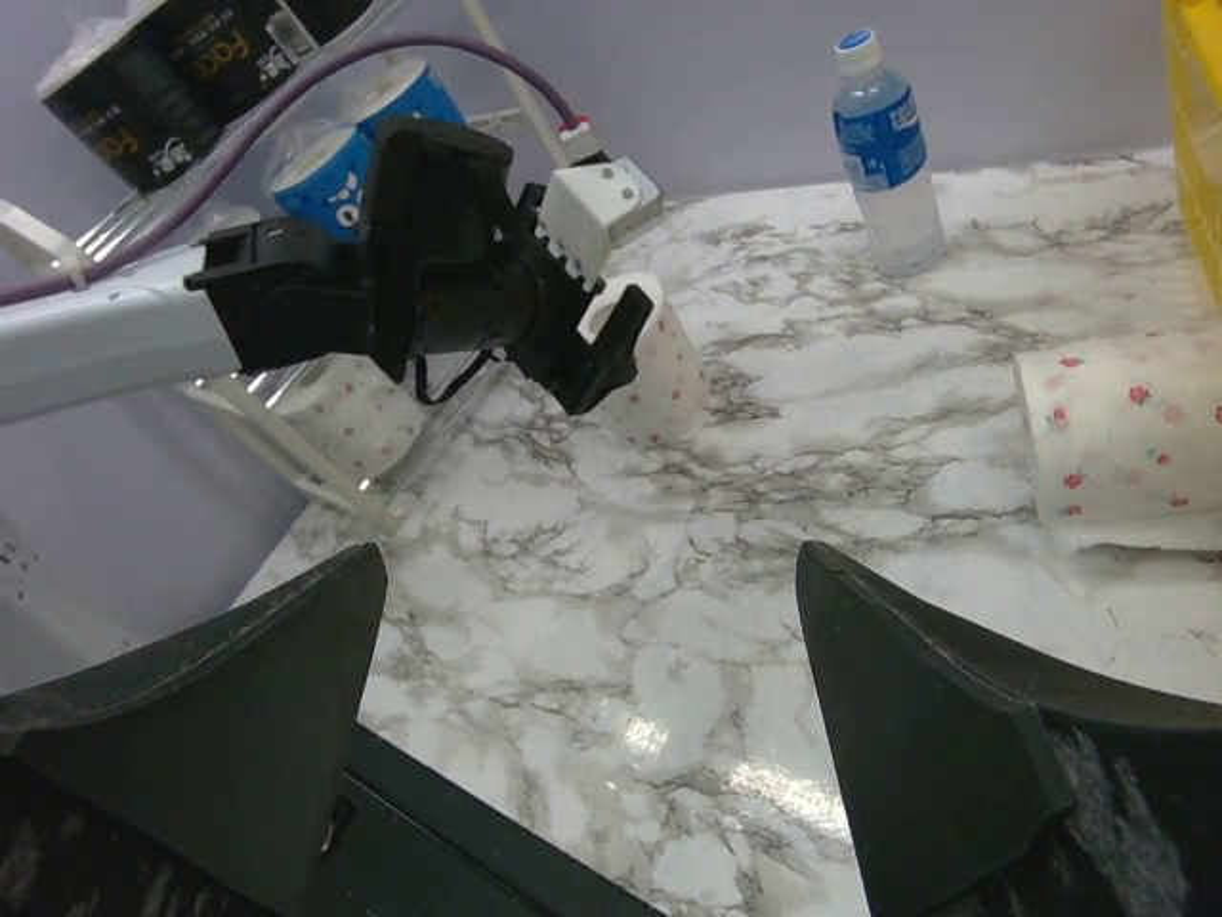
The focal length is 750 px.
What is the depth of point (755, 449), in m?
0.633
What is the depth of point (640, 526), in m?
0.639
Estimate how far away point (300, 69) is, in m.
0.691
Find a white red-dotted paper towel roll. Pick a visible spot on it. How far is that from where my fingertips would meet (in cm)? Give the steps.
Where the fingertips would meet: at (585, 562), depth ~ 14.9 cm
White red-dotted paper towel roll: at (1121, 411), depth ~ 39.7 cm
Ahead = object depth - fingertip depth = 39.7 - 14.9 = 24.8 cm
Right of the fingertips ~ 27.7 cm
Down from the fingertips ~ -4.7 cm
Distance = sqrt(ahead**2 + right**2 + down**2) = sqrt(24.8**2 + 27.7**2 + (-4.7)**2) = 37.5 cm
